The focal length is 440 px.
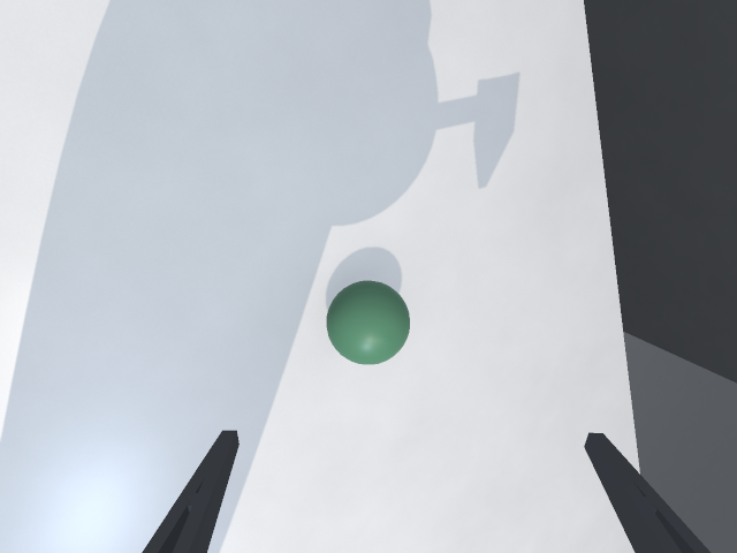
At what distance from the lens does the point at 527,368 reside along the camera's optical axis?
292 mm

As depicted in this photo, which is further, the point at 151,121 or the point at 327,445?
the point at 327,445

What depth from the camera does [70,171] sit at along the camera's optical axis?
0.529 ft

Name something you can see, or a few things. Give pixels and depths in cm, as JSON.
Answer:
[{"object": "ball", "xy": [367, 323], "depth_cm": 18.8}]

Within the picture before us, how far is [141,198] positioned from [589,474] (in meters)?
0.383

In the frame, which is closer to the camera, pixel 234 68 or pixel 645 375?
pixel 234 68

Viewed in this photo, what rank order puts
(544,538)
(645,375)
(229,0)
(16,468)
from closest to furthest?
(229,0)
(16,468)
(544,538)
(645,375)

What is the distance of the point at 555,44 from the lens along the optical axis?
22.5 cm

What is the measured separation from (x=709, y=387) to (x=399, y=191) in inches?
108.32

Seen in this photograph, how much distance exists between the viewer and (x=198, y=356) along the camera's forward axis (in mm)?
201

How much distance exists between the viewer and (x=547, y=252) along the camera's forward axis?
26.7 cm

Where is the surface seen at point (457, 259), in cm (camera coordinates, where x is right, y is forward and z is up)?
(5.0, 24.2, 0.9)

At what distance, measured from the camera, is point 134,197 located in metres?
0.172

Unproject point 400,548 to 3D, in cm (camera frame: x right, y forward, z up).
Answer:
(2.2, 29.6, -18.5)

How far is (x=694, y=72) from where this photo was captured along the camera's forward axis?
0.505 meters

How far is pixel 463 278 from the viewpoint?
24.8cm

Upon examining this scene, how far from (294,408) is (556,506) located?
0.259 metres

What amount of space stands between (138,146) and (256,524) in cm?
20.4
